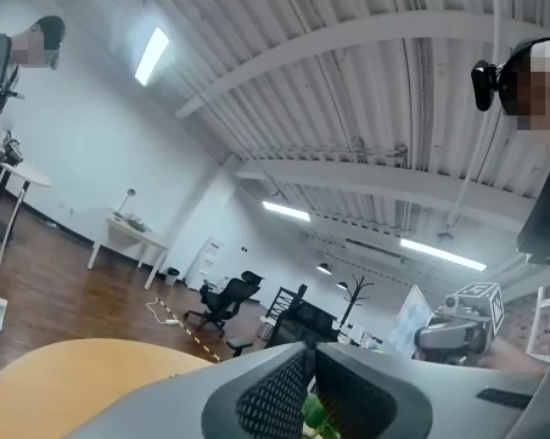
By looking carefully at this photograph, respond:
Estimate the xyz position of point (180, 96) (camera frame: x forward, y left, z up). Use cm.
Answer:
(308.6, 180.1, 229.3)

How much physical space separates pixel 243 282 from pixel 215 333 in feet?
3.229

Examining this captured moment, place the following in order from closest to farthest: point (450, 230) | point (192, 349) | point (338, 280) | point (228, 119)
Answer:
point (192, 349), point (450, 230), point (228, 119), point (338, 280)

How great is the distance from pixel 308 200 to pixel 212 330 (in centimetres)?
325.3

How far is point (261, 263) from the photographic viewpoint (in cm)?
545.5

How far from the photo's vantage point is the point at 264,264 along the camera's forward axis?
5403mm

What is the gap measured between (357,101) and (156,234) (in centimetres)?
380.6

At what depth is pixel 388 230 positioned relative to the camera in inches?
129.09

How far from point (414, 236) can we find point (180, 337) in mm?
4106

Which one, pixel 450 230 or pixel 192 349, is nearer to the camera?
pixel 192 349

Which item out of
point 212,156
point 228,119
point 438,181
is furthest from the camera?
point 212,156

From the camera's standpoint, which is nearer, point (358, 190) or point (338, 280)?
point (358, 190)

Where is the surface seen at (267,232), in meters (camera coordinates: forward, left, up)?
(5.580, 0.245, -0.397)

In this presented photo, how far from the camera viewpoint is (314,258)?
5057 mm

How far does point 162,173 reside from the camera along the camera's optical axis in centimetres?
330.8

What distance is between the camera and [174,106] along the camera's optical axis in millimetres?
3086

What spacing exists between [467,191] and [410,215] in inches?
49.51

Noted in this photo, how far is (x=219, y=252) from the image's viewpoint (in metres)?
4.593

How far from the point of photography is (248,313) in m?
4.135

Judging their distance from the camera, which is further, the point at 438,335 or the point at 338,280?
the point at 338,280

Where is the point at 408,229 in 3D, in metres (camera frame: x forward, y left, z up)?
(2.866, -2.458, -0.116)

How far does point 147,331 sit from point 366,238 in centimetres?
410.4

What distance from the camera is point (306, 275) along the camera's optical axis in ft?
16.088
